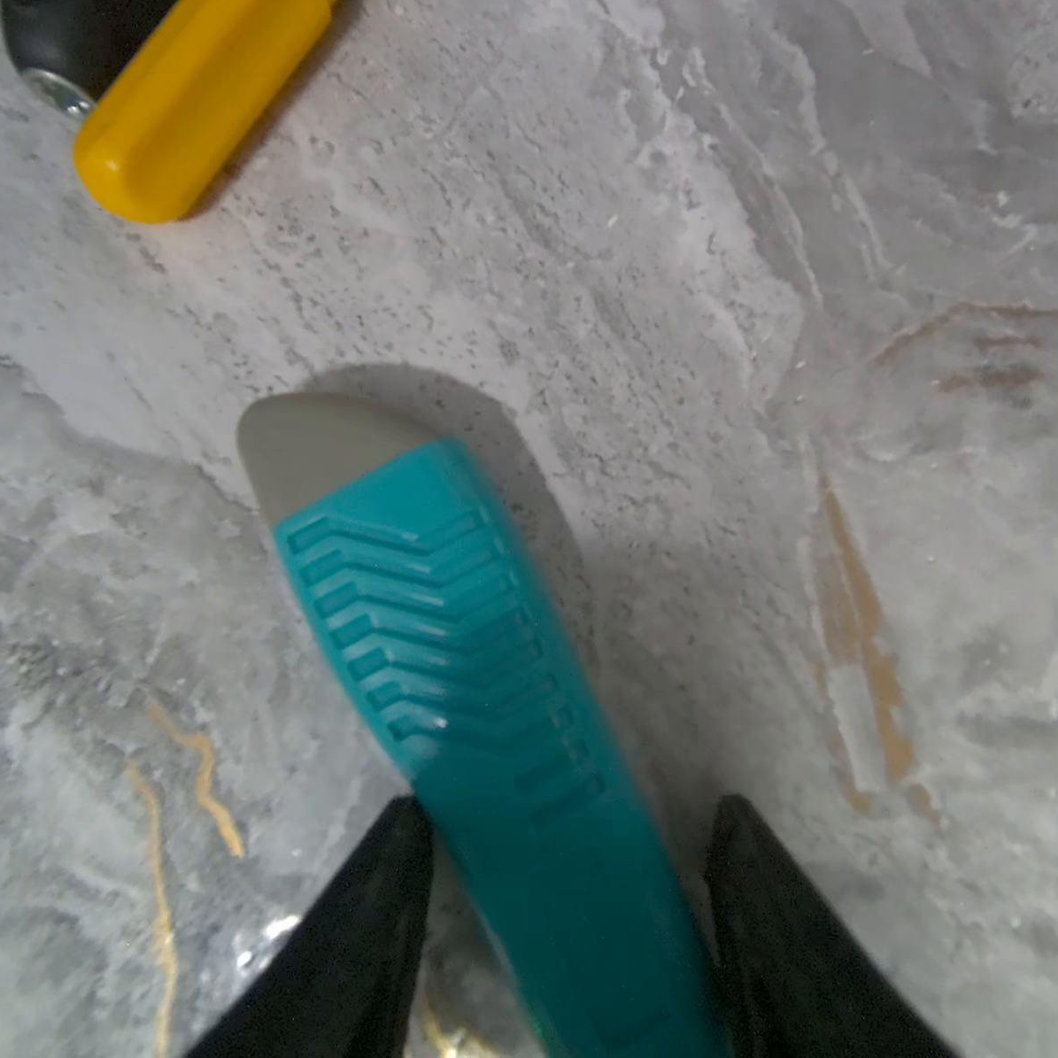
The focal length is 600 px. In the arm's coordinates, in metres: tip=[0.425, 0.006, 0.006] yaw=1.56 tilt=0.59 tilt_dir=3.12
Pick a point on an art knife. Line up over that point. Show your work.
Art knife: pixel (469, 638)
Spot straight below the gripper: (575, 839)
Error right in the image: about -0.013 m
Error up in the image: about 0.031 m
Image right, in the arm's axes = (cos(yaw), sin(yaw)) = (cos(1.56), sin(1.56)) = (0.011, 1.000)
Image up, in the arm's axes = (-sin(yaw), cos(yaw)) = (-1.000, 0.011)
Move = error right * image right + error up * image up = -0.013 * (0.011, 1.000) + 0.031 * (-1.000, 0.011) = (-0.031, -0.013) m
New position = tip + move = (0.425, 0.006) + (-0.031, -0.013) = (0.394, -0.007) m
Length of the move = sqrt((-0.031)^2 + (-0.013)^2) = 0.034 m
Lined up before moving (within 0.02 m)? 0.034 >= 0.02, so no
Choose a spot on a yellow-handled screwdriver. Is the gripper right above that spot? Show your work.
Yellow-handled screwdriver: pixel (196, 97)
Spot straight below the gripper: (575, 839)
Error right in the image: about -0.060 m
Error up in the image: about 0.110 m
Image right, in the arm's axes = (cos(yaw), sin(yaw)) = (cos(1.56), sin(1.56)) = (0.011, 1.000)
Image up, in the arm's axes = (-sin(yaw), cos(yaw)) = (-1.000, 0.011)
Move = error right * image right + error up * image up = -0.060 * (0.011, 1.000) + 0.110 * (-1.000, 0.011) = (-0.111, -0.059) m
New position = tip + move = (0.425, 0.006) + (-0.111, -0.059) = (0.314, -0.053) m
Length of the move = sqrt((-0.111)^2 + (-0.059)^2) = 0.126 m
Lined up (within 0.02 m)? 0.126 >= 0.02, so no
